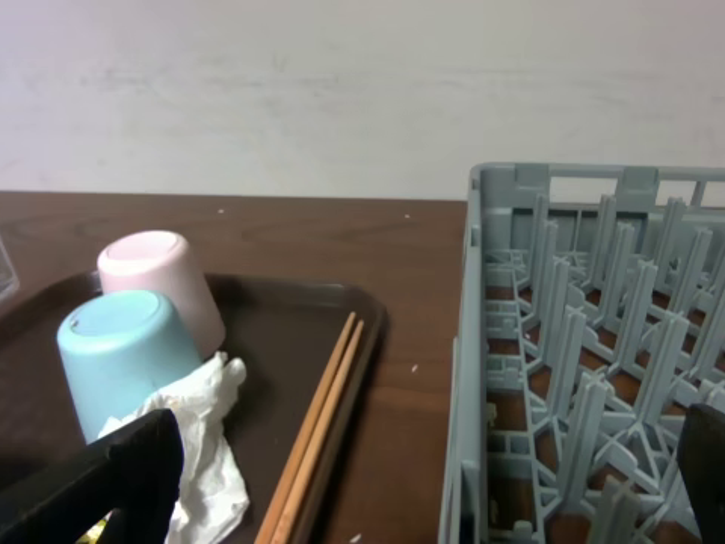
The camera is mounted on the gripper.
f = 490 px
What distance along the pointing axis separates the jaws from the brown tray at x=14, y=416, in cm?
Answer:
About 17 cm
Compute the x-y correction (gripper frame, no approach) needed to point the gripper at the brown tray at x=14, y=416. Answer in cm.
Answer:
Left 27 cm and down 14 cm
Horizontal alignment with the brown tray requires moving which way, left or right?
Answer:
Left
